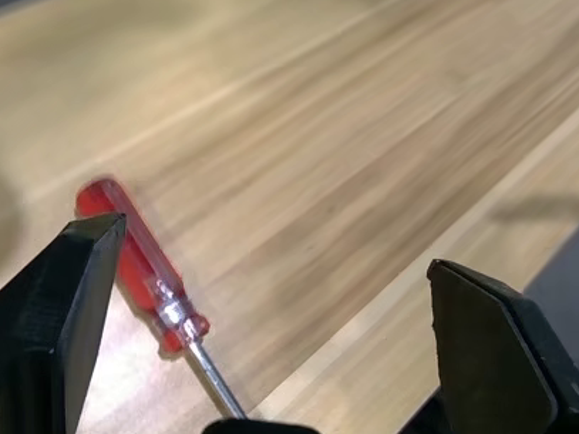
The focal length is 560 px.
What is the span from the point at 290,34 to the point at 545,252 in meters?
0.19

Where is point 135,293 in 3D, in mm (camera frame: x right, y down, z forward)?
(-68, 34, 242)

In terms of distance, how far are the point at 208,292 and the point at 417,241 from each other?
0.370ft

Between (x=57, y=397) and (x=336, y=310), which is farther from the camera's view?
(x=336, y=310)

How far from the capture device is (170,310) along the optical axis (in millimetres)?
239

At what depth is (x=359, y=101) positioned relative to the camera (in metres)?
0.33

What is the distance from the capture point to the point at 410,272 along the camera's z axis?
0.29 meters

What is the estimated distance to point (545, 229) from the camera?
32.1 cm

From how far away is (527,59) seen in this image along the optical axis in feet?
1.25

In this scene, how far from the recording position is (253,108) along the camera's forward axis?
30.6 cm

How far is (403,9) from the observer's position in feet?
1.21

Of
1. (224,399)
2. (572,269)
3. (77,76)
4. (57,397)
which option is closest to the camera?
(57,397)

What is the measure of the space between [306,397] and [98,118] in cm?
16.9

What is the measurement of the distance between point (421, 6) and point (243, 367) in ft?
0.87

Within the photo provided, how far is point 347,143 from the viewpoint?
0.31m

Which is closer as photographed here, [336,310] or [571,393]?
[571,393]

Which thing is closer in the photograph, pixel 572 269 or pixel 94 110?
pixel 94 110

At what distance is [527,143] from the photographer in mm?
346

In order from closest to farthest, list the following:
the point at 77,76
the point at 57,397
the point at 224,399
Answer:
the point at 57,397
the point at 224,399
the point at 77,76

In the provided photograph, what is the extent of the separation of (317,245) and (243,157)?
60mm

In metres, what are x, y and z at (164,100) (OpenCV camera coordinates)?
(-0.067, -0.061, 0.294)

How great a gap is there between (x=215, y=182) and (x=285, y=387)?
10.5 cm

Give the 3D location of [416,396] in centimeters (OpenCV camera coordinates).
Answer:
(5.7, 8.2, 25.8)
